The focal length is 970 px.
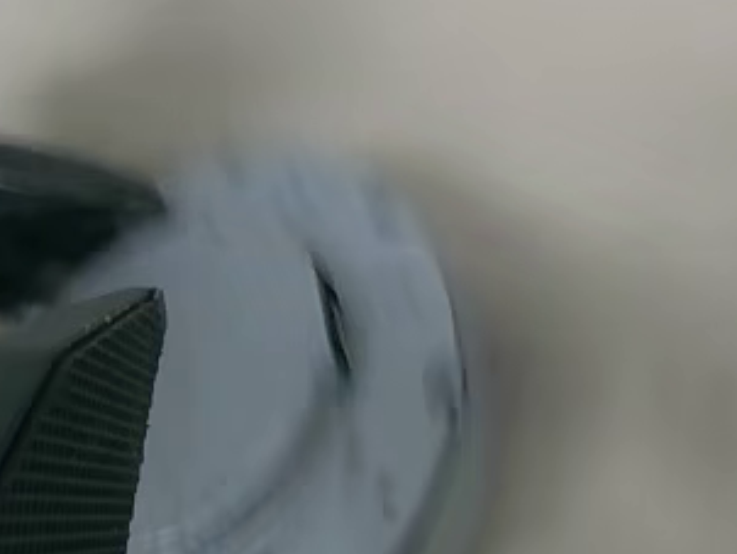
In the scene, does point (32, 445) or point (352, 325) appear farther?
point (352, 325)

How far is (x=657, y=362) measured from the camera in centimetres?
14.6

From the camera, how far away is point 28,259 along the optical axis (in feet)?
0.51

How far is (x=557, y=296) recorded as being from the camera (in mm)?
157

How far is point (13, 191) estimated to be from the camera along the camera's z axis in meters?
0.15

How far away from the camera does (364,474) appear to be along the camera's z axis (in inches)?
5.27

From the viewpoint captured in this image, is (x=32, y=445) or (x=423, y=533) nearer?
(x=32, y=445)

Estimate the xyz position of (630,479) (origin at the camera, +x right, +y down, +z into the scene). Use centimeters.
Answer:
(3.8, 2.9, 14.1)

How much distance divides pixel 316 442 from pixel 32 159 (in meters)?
0.07

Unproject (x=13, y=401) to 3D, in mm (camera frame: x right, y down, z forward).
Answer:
(-26, 9, 72)

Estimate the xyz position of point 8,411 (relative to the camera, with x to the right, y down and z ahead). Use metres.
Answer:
(-0.026, 0.010, 0.071)

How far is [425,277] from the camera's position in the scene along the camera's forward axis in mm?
142

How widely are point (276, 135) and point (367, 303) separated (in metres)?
0.07

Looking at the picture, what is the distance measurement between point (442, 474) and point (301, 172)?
5.4 centimetres

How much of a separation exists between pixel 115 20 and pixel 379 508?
5.94 inches

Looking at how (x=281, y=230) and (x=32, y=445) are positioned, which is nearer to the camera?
(x=32, y=445)

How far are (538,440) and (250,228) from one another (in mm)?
56

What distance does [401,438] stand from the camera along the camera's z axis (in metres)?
0.13

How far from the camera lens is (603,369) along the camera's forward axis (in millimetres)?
149

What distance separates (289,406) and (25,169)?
6.0 cm

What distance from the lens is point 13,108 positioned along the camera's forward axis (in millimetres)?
230
